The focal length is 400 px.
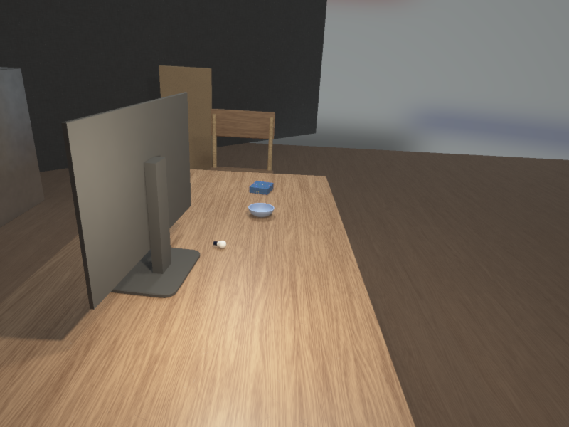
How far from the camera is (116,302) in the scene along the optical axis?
33.44 inches

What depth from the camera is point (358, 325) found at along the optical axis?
0.821 m

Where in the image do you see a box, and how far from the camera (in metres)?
(261, 188), 1.534 metres

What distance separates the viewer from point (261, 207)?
137.4 centimetres

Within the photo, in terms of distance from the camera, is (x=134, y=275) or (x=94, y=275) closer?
(x=94, y=275)

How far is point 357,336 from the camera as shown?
0.789 metres

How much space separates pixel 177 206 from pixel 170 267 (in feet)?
0.604

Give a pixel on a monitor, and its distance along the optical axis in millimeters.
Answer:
[131,196], 808 millimeters

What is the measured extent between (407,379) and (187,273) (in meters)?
1.139

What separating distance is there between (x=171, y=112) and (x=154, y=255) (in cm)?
35.2

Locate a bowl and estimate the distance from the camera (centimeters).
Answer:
(261, 208), 137.2 centimeters

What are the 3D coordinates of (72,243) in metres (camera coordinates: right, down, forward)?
(-0.579, 0.081, 1.087)

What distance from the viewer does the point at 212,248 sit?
1.105 meters

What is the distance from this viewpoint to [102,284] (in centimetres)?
72.4

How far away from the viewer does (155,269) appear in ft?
3.093

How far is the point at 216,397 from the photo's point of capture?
0.631 metres

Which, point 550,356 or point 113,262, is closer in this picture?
point 113,262

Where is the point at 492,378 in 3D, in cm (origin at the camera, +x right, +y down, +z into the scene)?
(87.3, 69.1, 166.7)

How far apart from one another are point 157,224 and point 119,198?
0.150 meters
